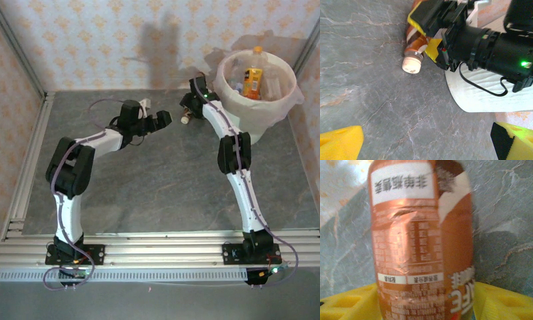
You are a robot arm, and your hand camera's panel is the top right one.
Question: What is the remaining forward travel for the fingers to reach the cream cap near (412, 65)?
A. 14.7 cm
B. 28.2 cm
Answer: A

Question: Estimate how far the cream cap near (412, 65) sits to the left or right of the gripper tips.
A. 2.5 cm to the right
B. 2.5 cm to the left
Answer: B

